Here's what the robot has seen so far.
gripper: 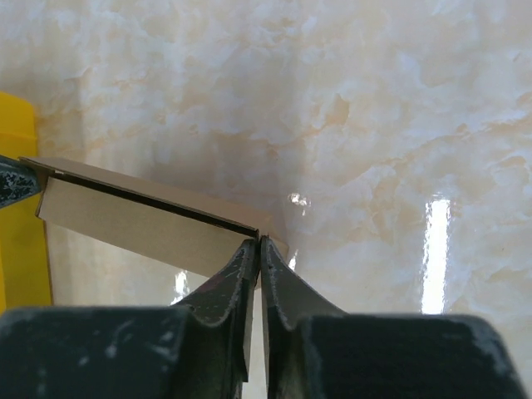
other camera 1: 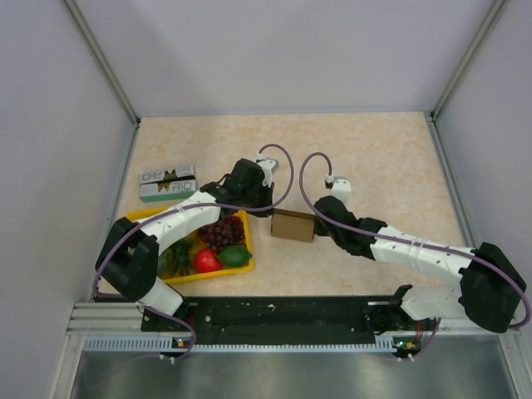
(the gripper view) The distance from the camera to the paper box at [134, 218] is 17.1 cm.
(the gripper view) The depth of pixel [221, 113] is 24.2 cm.
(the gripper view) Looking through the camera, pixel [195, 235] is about 16.5 cm away.
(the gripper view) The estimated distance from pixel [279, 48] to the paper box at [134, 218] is 15.4 cm.
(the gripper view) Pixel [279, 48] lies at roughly 23.1 cm from the camera.
